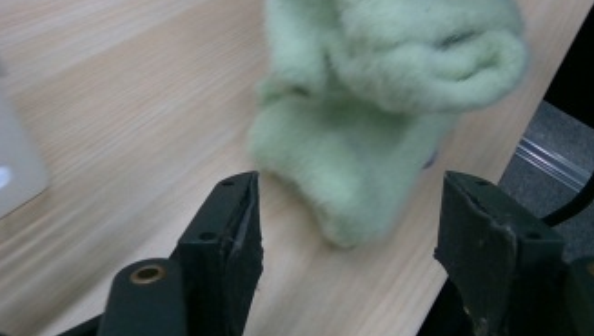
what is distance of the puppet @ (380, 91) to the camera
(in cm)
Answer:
I'd say 12cm.
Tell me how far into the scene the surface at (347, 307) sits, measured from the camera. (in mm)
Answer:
Close to 146mm.
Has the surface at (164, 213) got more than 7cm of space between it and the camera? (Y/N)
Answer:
Y.
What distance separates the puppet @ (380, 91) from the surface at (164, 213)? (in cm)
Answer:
The distance is about 9cm.
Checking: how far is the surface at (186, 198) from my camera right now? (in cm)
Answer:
Maybe 16cm.
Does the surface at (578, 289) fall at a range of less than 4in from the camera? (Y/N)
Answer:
Y.
